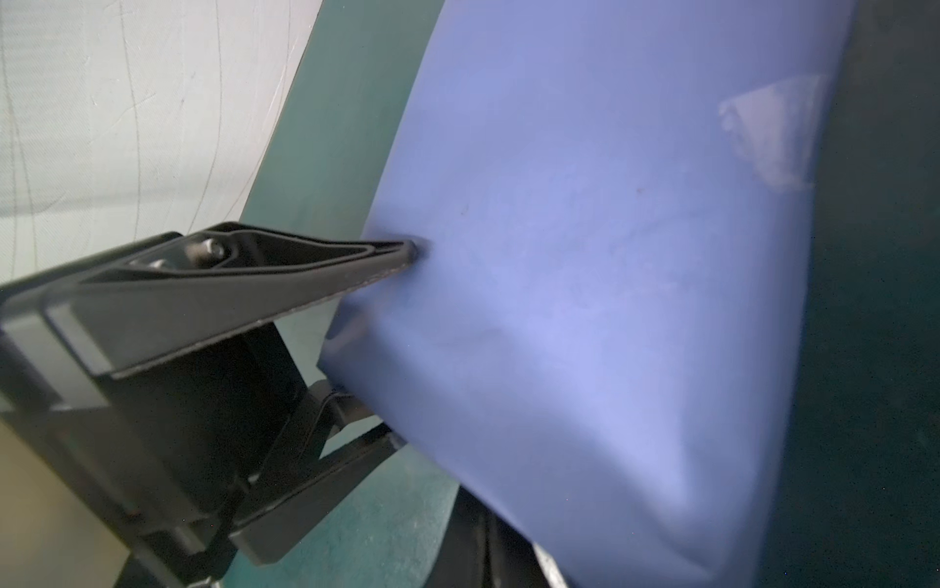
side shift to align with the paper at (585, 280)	2.3 centimeters right.
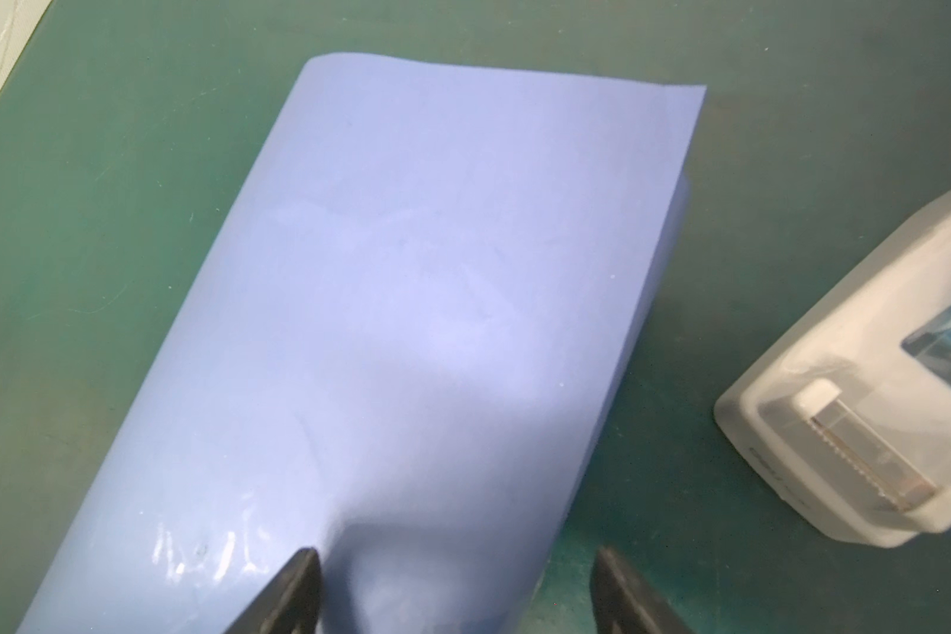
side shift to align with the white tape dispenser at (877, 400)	10.9 centimeters right.
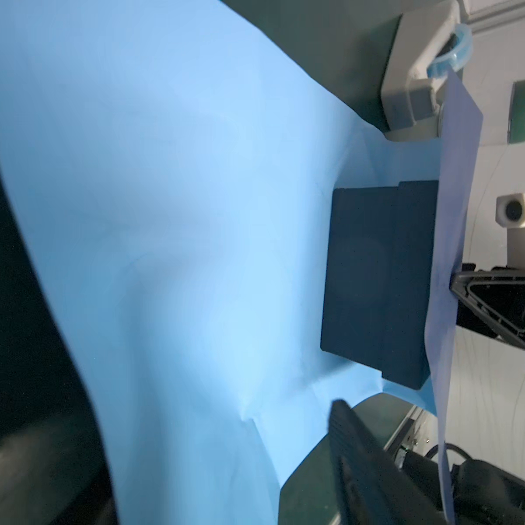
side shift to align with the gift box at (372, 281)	9.2 centimeters right.
